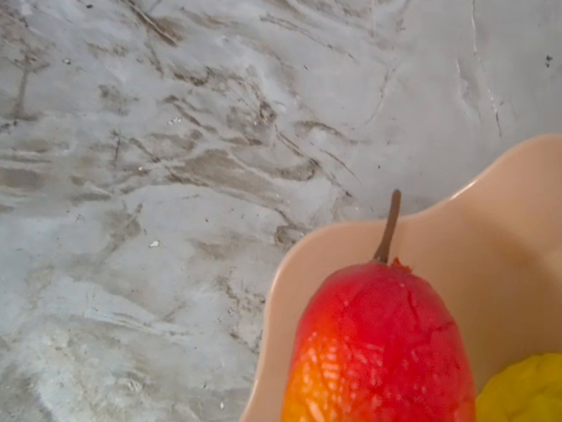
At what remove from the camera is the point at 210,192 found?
0.718 feet

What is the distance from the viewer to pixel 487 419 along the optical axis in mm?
134

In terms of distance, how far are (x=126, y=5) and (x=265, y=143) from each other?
0.346 feet

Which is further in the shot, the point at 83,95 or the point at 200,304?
the point at 83,95

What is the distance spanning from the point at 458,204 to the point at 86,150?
7.12 inches

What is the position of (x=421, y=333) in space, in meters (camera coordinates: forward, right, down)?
(0.082, 0.029, 0.024)

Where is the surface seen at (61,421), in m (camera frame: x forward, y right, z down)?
(0.204, -0.090, 0.084)

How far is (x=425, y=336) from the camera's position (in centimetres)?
8.2

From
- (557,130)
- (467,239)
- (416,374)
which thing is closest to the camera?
(416,374)

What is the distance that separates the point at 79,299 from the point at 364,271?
162 mm

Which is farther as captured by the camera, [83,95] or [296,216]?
[83,95]

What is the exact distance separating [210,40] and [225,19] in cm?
1.4

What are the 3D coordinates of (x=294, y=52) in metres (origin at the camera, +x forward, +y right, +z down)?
(0.231, 0.009, -0.079)

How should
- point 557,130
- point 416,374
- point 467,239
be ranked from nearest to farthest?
1. point 416,374
2. point 467,239
3. point 557,130

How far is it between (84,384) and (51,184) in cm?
9.0

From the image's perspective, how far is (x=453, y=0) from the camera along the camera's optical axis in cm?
22.6

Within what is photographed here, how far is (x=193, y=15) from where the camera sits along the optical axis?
244 mm

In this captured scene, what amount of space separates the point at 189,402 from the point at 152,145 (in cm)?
11.5

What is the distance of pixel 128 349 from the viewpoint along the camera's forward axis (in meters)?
0.21

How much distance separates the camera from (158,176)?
225 mm

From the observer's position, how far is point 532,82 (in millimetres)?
208

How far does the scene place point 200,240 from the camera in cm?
21.4
